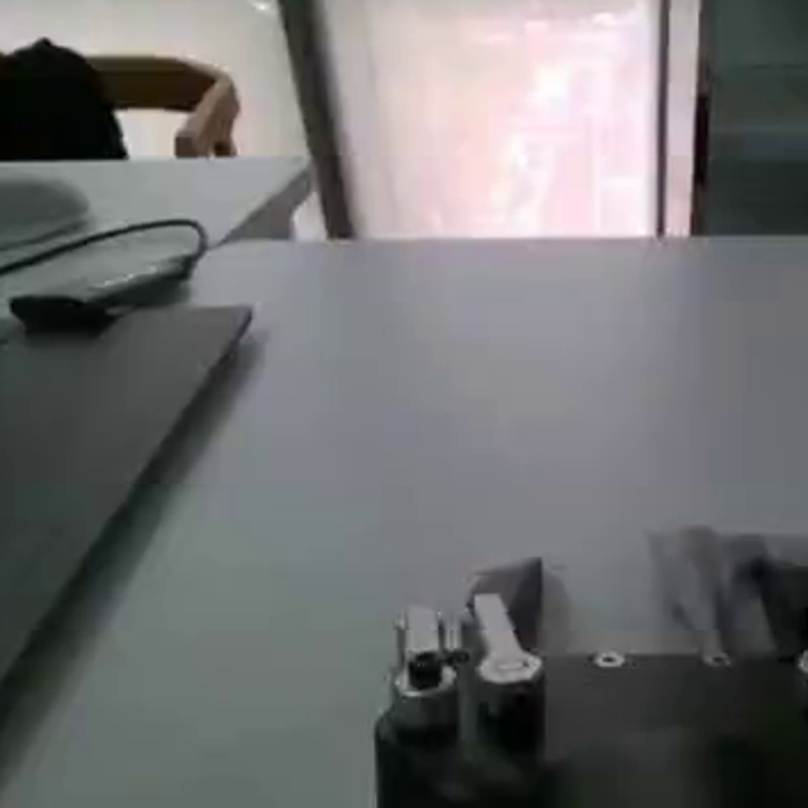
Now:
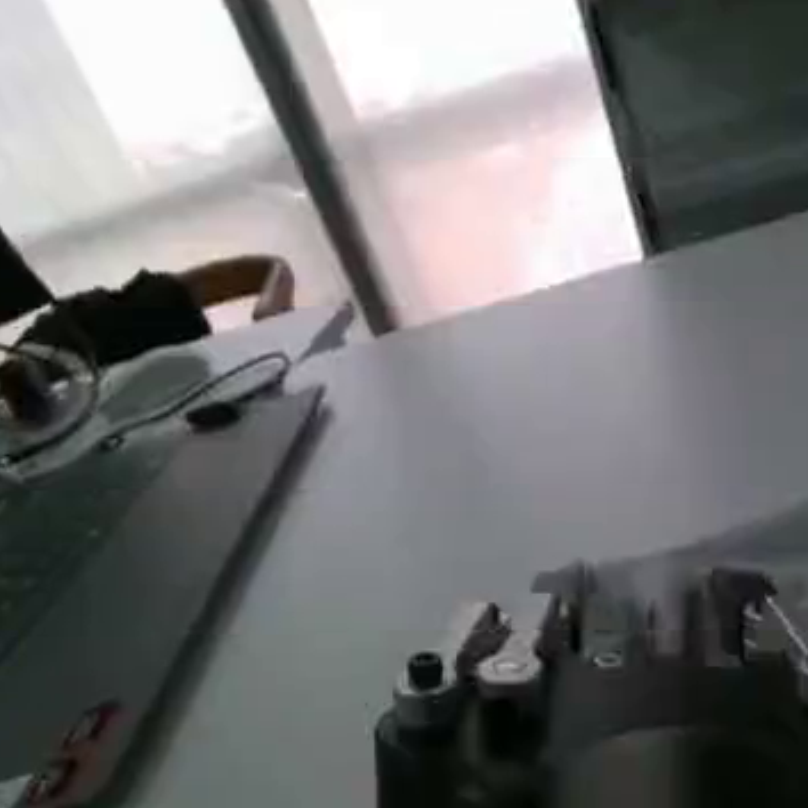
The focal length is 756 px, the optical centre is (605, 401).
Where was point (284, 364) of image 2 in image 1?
[197, 243]
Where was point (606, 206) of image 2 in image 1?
[623, 126]
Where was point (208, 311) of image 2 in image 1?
[120, 114]
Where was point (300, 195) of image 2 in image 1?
[264, 8]
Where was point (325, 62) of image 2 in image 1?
out of view
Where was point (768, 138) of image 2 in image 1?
out of view
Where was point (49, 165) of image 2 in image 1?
out of view
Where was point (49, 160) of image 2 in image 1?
out of view
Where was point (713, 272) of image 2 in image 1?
out of view
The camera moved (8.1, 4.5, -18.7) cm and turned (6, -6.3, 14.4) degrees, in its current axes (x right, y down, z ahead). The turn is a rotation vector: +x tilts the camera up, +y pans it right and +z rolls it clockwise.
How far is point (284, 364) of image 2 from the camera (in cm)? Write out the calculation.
Match in image 1: (197, 243)
Lens distortion: small
With the camera's turn undone = (197, 243) rotated by (-6, 6.3, -14.4) degrees = (286, 419)
Shift in y = 419 - 364 = 55 px
Pixels from centre = 419 - 401 = 18 px
Depth = (focal length * move down - pixels from centre * move ahead) / shift = (756 * 4.5 - 18 * (-18.7)) / 55 = (3402 - (-336.6)) / 55 = 3738.6 / 55 = 68.0 cm
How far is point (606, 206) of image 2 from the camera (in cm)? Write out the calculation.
Match in image 1: (623, 126)
Lens distortion: small
With the camera's turn undone = (623, 126) rotated by (-6, 6.3, -14.4) degrees = (646, 205)
Shift in x = 646 - 606 = 40 px
Pixels from centre = 646 - 605 = 41 px
Depth = (focal length * move right - pixels from centre * move ahead) / shift = (756 * 8.1 - 41 * (-18.7)) / 40 = (6123.6 - (-766.7)) / 40 = 6890.3 / 40 = 172.3 cm
